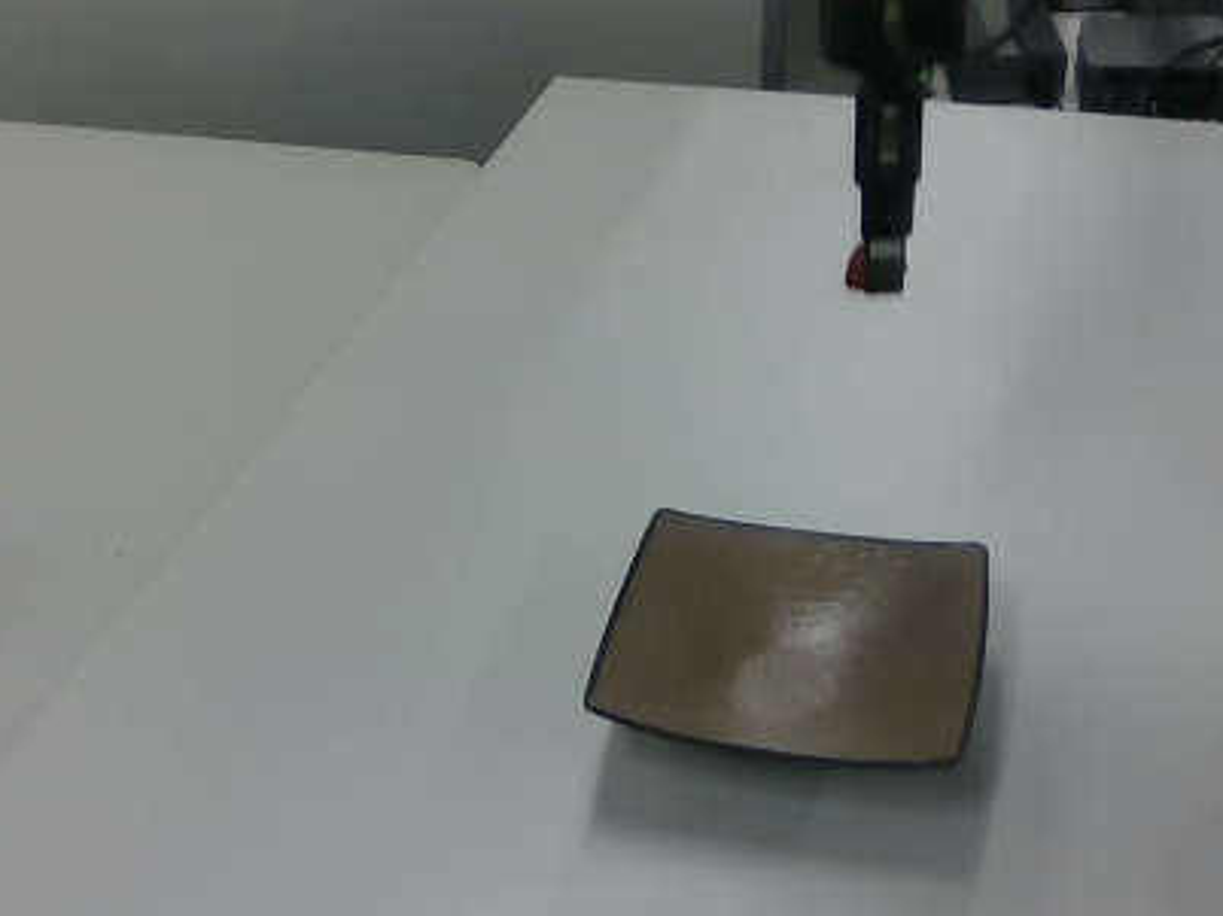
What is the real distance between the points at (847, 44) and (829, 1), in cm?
2.3
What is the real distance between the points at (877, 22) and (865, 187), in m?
0.081
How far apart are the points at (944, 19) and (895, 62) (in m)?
0.031
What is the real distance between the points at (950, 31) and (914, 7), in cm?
2.8
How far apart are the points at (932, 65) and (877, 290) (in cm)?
13.3
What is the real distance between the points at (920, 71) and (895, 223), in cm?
7.9
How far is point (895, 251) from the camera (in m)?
1.004
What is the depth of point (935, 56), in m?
0.938
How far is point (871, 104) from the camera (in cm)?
95.1
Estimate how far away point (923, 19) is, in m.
0.925
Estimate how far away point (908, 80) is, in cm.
94.1
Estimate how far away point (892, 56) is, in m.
0.934
